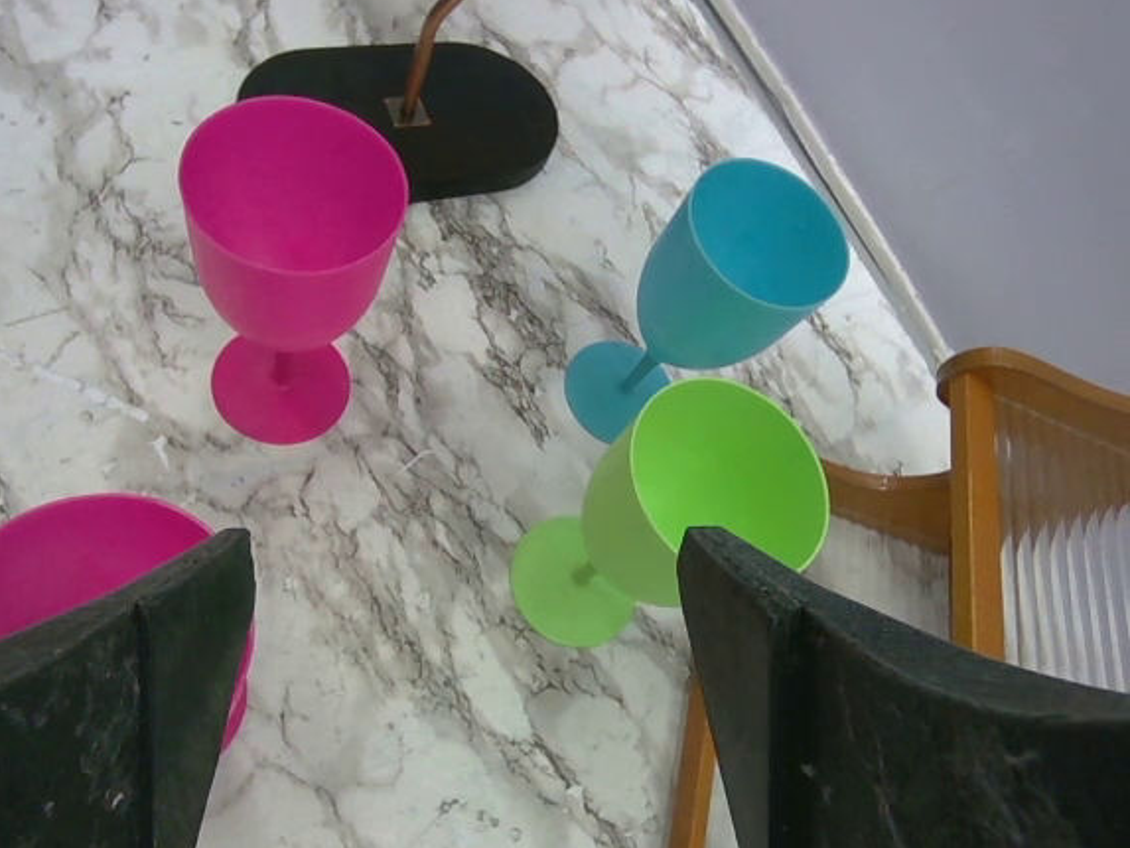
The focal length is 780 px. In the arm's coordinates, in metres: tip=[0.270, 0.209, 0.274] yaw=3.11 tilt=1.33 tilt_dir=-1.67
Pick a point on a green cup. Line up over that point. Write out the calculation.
Green cup: at (710, 456)
Spot straight below the gripper: (331, 705)
Offset right in the picture ≈ 0.142 m
Offset up in the picture ≈ 0.092 m
Picture right, in the arm's axes = (cos(yaw), sin(yaw)) = (cos(3.11), sin(3.11)) = (-1.000, 0.032)
Picture up, in the arm's axes = (-sin(yaw), cos(yaw)) = (-0.032, -1.000)
Move = offset right × picture right + offset up × picture up = 0.142 × (-1.000, 0.032) + 0.092 × (-0.032, -1.000) = (-0.145, -0.087) m
New position = tip + move = (0.270, 0.209) + (-0.145, -0.087) = (0.125, 0.122) m
Length of the move = √((-0.145)² + (-0.087)²) = 0.169 m
Lined up before the move (within 0.02 m)? 0.169 ≥ 0.02, so no
